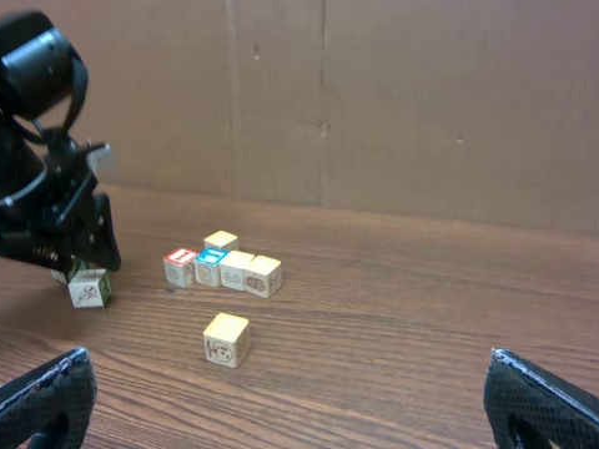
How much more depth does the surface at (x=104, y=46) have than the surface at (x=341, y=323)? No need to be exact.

26 cm

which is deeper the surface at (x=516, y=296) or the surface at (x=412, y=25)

The surface at (x=412, y=25)

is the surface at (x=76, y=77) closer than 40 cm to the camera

Yes

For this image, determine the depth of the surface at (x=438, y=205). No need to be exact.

59 cm

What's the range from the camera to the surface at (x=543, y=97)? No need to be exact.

50 cm

